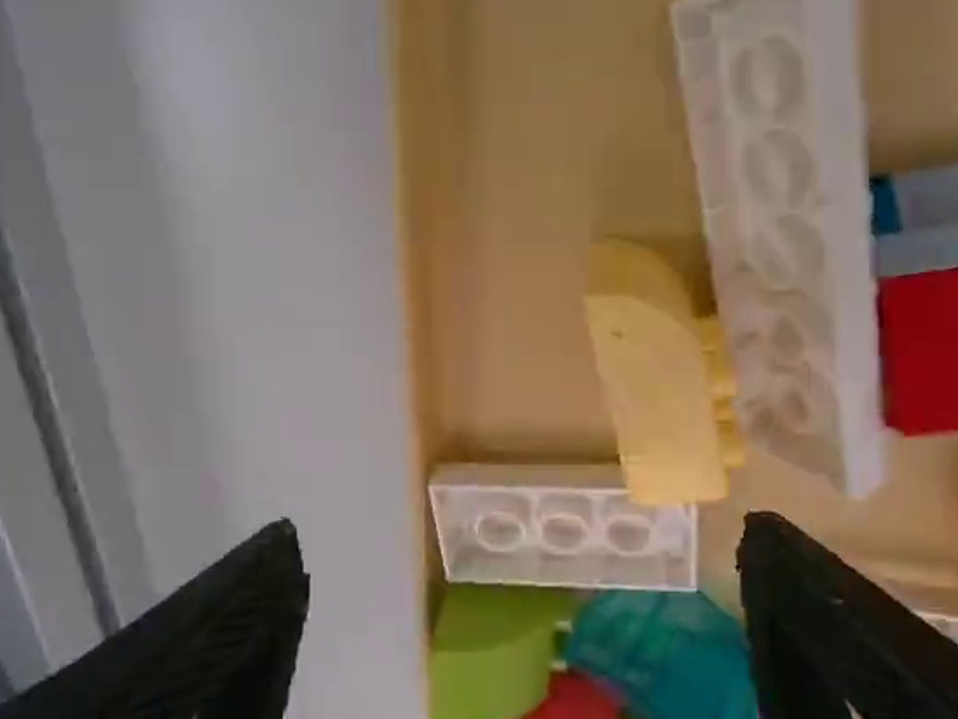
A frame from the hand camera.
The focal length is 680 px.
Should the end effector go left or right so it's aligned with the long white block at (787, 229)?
Relative to my fingers, the long white block at (787, 229) is on my right.

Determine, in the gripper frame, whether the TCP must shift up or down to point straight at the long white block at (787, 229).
In the end effector's frame, pointing straight at the long white block at (787, 229) requires the gripper to move up.

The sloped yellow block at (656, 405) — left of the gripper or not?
No.

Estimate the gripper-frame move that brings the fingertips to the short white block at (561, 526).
The fingertips will meet the short white block at (561, 526) after a gripper-frame move of 0.4 inches to the right, 2.0 inches down and 2.3 inches forward.

